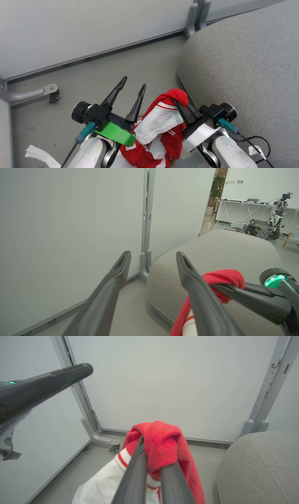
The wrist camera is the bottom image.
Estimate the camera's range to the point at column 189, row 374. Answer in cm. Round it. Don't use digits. Fifty-four centimetres.
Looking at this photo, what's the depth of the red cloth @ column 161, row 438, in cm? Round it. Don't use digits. Eight centimetres.
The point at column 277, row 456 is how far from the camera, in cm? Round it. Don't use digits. Twenty-five centimetres.
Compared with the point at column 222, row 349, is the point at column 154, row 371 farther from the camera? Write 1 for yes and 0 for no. 1
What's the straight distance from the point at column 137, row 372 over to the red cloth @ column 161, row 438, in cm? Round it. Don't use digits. Fifty-eight centimetres.
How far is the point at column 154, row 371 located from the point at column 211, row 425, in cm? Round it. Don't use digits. Forty-three centimetres.
